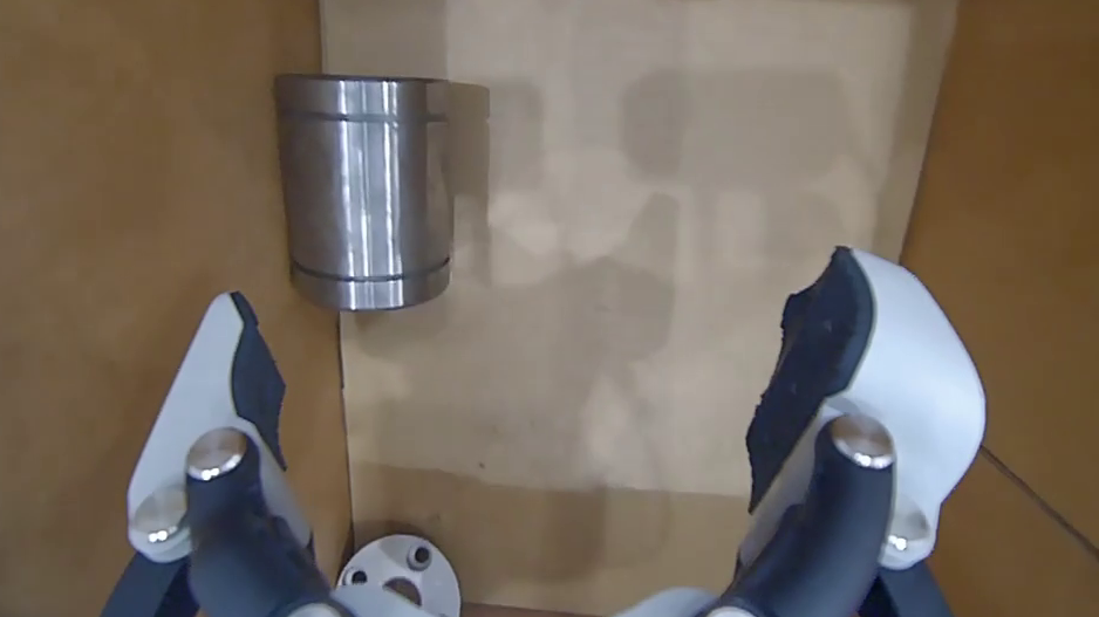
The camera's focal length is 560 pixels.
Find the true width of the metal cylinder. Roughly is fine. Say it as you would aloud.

Fifty millimetres

